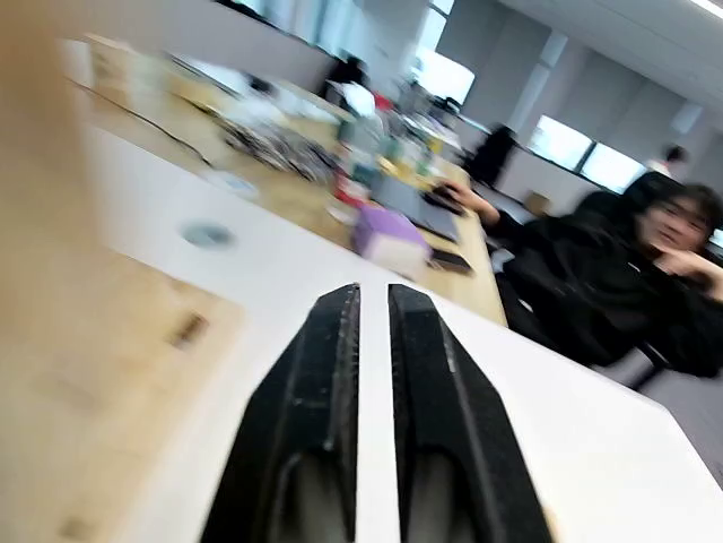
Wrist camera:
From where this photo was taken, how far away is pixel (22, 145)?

about 0.071 meters

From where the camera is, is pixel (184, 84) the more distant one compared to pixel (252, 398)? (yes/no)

yes

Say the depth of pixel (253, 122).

about 0.781 meters

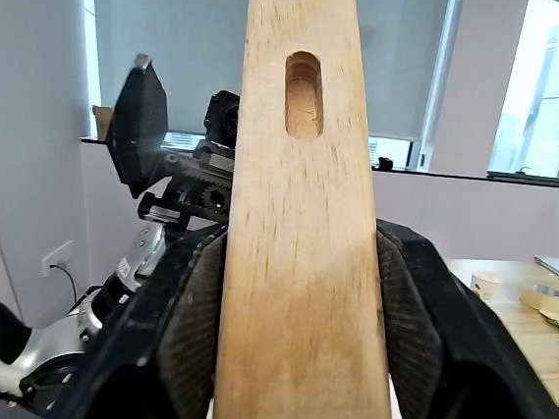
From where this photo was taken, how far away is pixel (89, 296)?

about 0.324 meters

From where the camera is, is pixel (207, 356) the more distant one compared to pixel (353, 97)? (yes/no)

no

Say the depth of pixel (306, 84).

about 0.105 meters

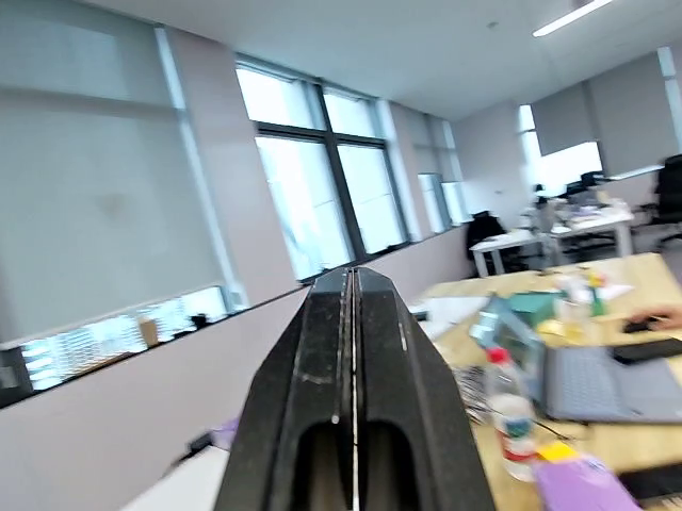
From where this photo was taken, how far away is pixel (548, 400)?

about 0.676 meters

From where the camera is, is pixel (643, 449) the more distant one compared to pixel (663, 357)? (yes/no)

no

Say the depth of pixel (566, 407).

about 0.644 meters

